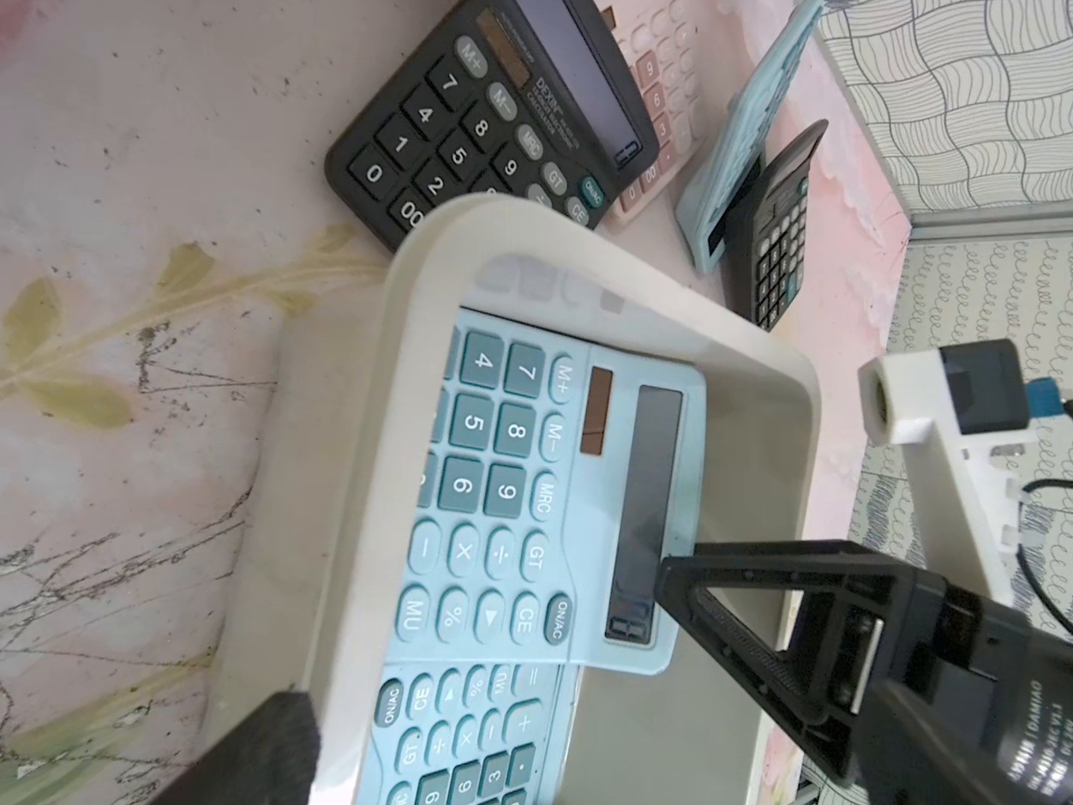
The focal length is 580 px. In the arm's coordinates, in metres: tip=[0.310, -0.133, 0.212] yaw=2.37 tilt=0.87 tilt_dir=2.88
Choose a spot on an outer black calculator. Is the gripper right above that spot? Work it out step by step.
Outer black calculator: pixel (488, 116)
Going straight down, the gripper lands at: (234, 502)
Gap right in the picture ≈ 0.101 m
Gap up in the picture ≈ 0.156 m
Picture right, in the arm's axes = (cos(yaw), sin(yaw)) = (cos(2.37), sin(2.37)) = (-0.717, 0.697)
Picture up, in the arm's axes = (-sin(yaw), cos(yaw)) = (-0.697, -0.717)
Move = gap right × picture right + gap up × picture up = 0.101 × (-0.717, 0.697) + 0.156 × (-0.697, -0.717) = (-0.181, -0.041) m
Target = tip + move = (0.310, -0.133) + (-0.181, -0.041) = (0.129, -0.174) m
Distance to move = √((-0.181)² + (-0.041)²) = 0.186 m
Lined up (within 0.02 m)? 0.186 ≥ 0.02, so no
